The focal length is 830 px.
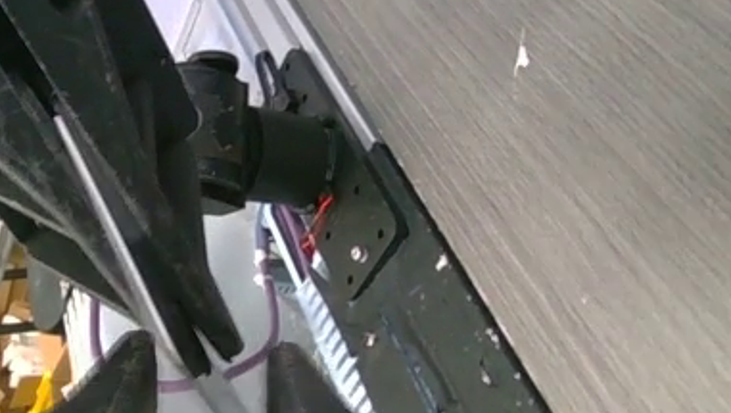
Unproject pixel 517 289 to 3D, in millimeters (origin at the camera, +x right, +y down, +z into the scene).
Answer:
(73, 42, 429)

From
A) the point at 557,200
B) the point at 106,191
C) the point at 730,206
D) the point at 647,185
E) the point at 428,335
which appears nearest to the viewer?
the point at 106,191

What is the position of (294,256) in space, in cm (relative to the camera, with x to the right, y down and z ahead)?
(-5.3, 3.6, 59.7)

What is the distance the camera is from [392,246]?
506mm

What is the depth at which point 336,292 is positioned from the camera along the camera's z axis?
1.795ft

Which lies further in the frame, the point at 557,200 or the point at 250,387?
the point at 250,387

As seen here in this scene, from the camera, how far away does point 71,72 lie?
165 mm

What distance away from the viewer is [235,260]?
67.2cm

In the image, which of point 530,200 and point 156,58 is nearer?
point 156,58

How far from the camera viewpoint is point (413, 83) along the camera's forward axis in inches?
20.29

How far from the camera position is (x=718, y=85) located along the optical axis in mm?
356

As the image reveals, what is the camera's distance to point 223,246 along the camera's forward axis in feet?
2.273

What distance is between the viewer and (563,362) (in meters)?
0.400

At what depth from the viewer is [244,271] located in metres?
0.658

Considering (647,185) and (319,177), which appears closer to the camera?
(647,185)

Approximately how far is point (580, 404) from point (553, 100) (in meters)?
0.144

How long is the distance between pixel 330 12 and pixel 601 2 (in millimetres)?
238

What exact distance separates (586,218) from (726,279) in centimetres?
7.2

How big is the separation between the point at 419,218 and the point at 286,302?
0.493ft

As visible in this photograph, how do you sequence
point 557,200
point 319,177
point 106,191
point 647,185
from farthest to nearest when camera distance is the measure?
point 319,177
point 557,200
point 647,185
point 106,191

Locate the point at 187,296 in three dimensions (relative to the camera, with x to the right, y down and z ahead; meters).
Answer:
(-0.036, 0.018, 0.162)

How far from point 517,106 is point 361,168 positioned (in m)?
0.123

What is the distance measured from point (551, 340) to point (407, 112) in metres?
0.174
